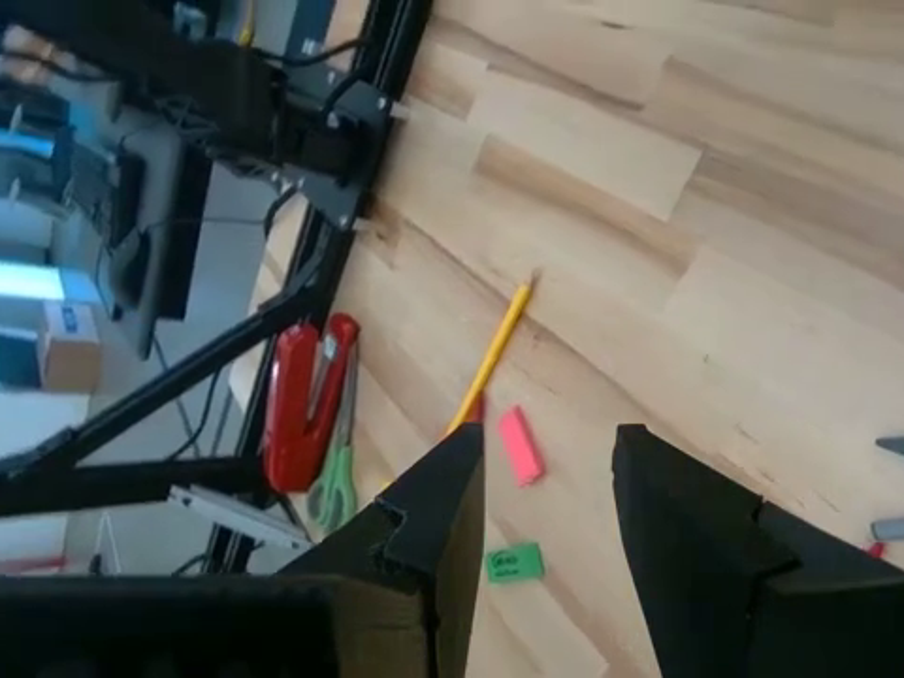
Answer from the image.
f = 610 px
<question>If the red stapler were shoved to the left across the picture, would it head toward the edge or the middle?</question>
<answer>The edge</answer>
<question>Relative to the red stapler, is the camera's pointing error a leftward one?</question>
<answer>No</answer>
